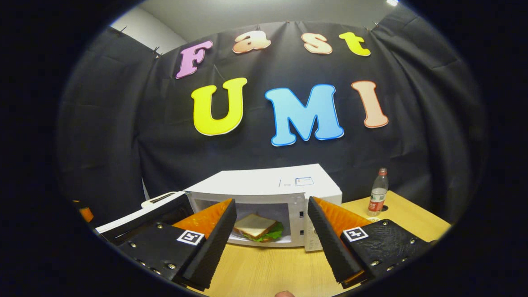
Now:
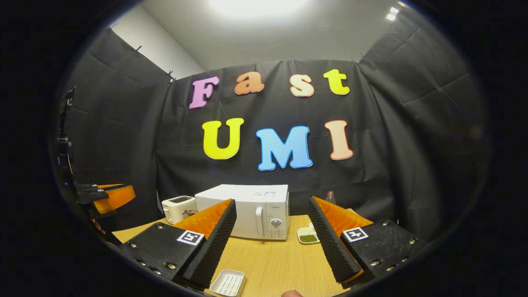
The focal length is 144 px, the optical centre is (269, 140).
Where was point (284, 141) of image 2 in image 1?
[304, 104]
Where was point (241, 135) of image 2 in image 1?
[244, 100]
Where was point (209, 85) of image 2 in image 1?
[201, 50]
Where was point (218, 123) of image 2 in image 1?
[212, 88]
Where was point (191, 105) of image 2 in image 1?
[178, 75]
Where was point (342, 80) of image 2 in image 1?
[360, 43]
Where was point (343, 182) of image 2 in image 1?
[382, 156]
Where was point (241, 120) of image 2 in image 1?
[243, 80]
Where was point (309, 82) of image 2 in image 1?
[324, 41]
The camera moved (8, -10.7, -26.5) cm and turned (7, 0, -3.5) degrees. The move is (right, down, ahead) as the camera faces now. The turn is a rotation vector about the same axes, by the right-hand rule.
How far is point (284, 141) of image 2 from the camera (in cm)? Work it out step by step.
Same point in image 1: (304, 104)
Lens distortion: too large to triangulate
Estimated depth: about 91.9 cm
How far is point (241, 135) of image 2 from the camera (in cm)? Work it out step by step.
Same point in image 1: (244, 100)
Lens distortion: too large to triangulate
Estimated depth: about 95.3 cm
